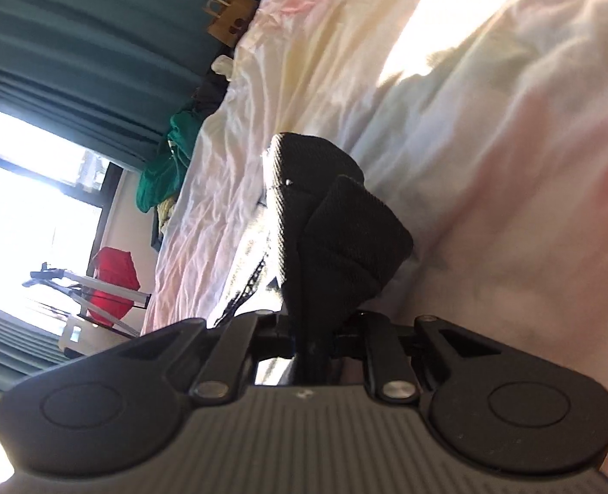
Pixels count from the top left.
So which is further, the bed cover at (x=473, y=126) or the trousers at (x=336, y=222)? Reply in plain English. It would be the bed cover.
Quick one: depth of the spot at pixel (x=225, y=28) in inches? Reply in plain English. Maybe 52.2 inches.
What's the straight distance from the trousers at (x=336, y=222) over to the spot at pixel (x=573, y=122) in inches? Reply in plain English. About 4.6 inches apart.
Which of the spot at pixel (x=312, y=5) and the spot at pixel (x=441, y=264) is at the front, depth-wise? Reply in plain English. It looks like the spot at pixel (x=441, y=264) is nearer.
